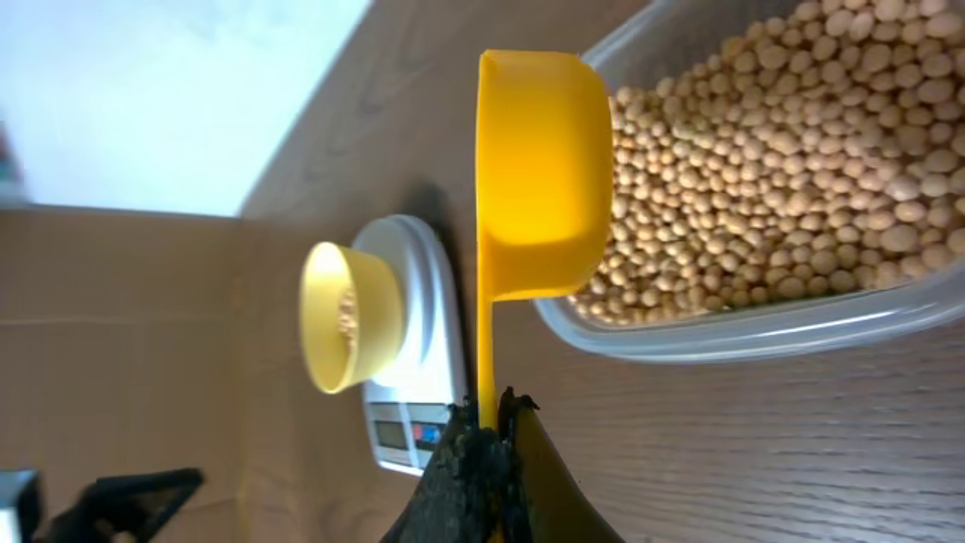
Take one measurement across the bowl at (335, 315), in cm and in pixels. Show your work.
True size ≈ 10.0 cm
Opposite edges: (352, 249), (352, 385)
Size in the image = 385 − 249 = 136 px
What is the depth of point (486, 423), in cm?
8.9
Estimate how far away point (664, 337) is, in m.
0.17
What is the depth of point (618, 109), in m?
0.20
